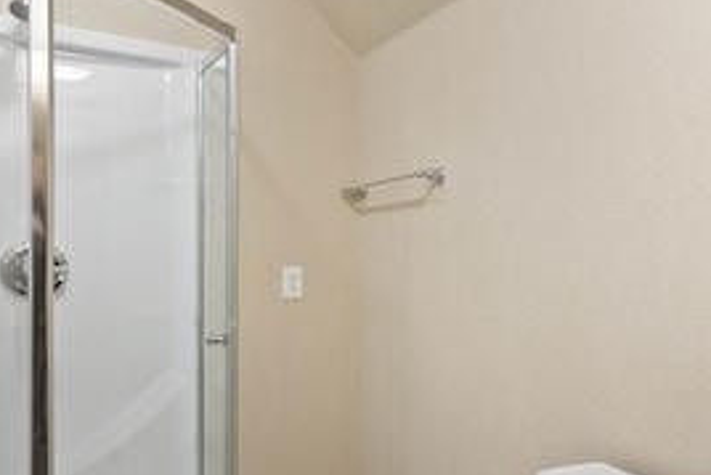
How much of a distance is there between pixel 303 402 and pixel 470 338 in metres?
0.95

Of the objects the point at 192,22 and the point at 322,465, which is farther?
the point at 322,465

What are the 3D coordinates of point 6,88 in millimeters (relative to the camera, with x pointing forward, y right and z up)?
(2221, -929, 408)

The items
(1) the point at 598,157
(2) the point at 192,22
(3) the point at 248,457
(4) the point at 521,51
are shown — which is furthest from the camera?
(3) the point at 248,457

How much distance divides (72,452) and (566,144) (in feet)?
5.44

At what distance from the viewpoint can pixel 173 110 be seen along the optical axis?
2446 mm

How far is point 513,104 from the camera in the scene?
192 centimetres

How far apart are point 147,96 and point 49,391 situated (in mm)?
1048

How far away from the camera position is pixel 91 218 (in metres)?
2.34

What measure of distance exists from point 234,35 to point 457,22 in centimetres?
70

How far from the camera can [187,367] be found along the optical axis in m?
2.47

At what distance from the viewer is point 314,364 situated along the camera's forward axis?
113 inches

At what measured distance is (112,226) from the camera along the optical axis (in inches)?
94.0

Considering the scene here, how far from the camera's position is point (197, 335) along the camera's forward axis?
2.47 metres

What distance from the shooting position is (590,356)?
63.6 inches

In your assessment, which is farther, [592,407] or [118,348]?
[118,348]

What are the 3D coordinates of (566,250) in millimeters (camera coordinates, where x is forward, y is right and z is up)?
(1705, 531, -33)

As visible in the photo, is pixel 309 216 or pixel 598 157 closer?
pixel 598 157

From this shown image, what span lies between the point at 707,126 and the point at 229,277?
1580 mm

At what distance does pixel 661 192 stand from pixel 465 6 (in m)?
1.00

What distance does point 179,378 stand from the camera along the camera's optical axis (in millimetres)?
2459

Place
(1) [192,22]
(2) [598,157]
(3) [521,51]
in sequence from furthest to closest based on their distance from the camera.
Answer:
(1) [192,22], (3) [521,51], (2) [598,157]

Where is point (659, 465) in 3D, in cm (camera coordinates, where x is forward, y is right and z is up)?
(139, 64, -48)
